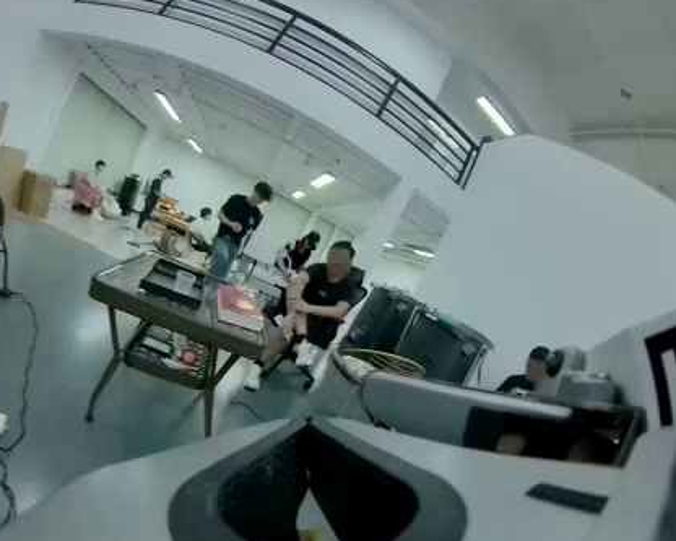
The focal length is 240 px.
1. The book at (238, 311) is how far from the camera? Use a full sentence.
From where the picture was taken, the book at (238, 311) is about 0.82 m away.
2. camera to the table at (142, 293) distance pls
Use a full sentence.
As far as I can tell, the table at (142, 293) is 0.64 m from the camera.
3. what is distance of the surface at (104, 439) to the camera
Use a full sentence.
The surface at (104, 439) lies at roughly 0.56 m from the camera.
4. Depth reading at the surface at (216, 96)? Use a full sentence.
As far as I can tell, the surface at (216, 96) is 3.10 m from the camera.
